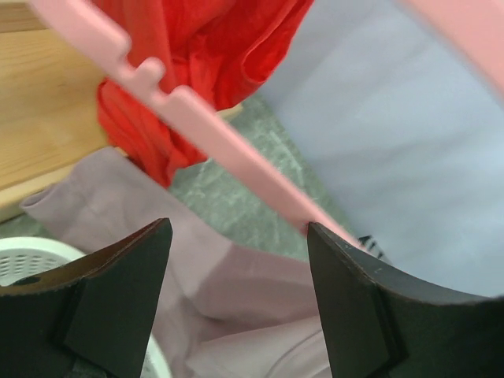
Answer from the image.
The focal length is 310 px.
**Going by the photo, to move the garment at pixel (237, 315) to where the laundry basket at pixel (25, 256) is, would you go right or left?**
Left.

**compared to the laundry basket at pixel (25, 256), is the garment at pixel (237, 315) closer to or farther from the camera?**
Farther.

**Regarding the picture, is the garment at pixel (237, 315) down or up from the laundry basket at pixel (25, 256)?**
Down.

